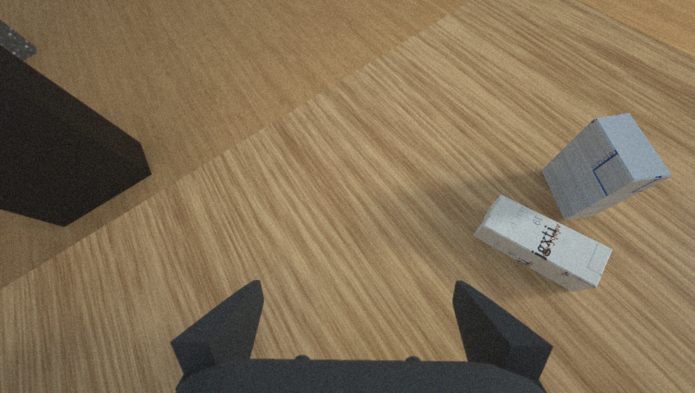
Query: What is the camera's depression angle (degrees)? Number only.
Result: 65
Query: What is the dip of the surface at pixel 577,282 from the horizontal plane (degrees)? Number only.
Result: 89
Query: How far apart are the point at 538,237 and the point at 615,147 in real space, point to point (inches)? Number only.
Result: 2.5
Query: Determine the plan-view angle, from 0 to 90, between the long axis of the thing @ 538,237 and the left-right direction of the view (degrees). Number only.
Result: 36
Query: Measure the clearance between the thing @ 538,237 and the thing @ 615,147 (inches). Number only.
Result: 0.7
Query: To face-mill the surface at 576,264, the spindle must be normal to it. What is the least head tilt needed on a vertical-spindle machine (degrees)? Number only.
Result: 0
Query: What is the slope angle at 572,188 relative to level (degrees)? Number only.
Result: 90
